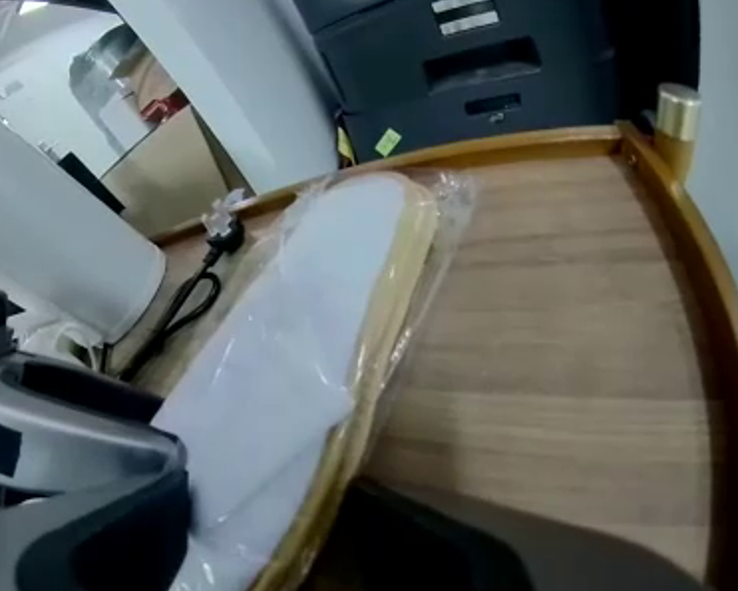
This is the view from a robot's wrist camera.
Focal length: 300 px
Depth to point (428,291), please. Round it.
15 cm.
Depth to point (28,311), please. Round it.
16 cm.
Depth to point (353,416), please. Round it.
9 cm.
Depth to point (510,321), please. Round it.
13 cm.
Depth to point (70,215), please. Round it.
19 cm.
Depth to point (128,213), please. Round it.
68 cm.
